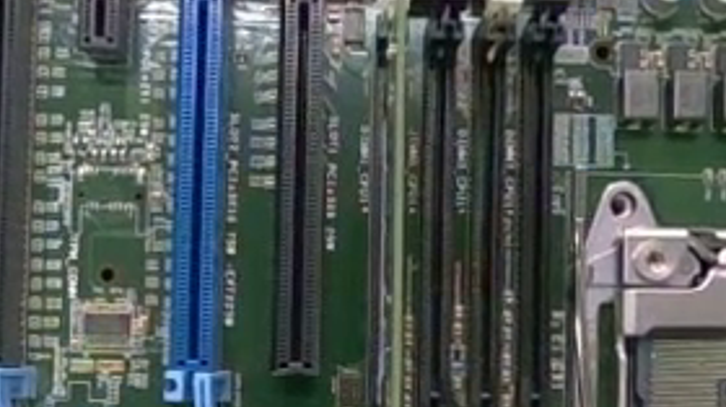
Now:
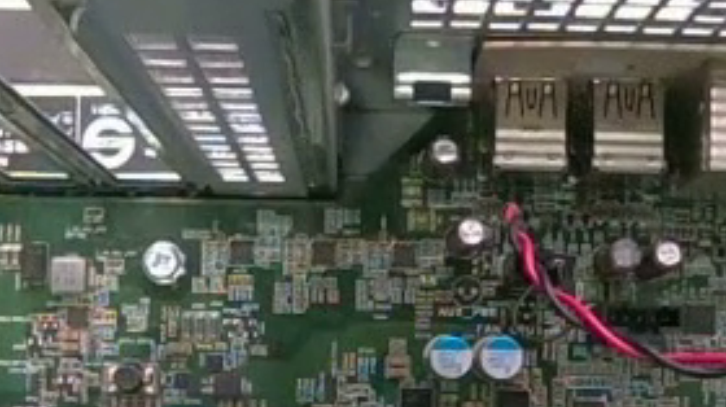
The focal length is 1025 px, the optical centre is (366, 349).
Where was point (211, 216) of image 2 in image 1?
out of view
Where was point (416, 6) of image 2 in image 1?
out of view
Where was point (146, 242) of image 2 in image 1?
out of view
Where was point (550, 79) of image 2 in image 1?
out of view
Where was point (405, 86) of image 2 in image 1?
out of view
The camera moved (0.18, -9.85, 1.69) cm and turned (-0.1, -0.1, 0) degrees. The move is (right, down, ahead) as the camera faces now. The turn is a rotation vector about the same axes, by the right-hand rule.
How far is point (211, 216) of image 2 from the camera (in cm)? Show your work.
Match in image 1: out of view, so can't triangulate
Estimated depth ≈ 20.1 cm
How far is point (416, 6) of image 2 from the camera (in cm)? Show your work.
Match in image 1: out of view, so can't triangulate
Estimated depth ≈ 15.3 cm
